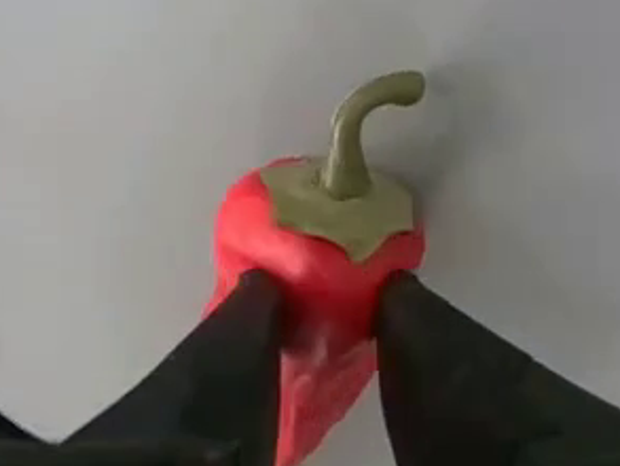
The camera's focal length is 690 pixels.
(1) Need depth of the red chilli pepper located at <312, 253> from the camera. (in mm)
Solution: About 95 millimetres.
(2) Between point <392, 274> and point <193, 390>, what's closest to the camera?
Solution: Point <193, 390>.
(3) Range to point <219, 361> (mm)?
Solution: About 76 millimetres.
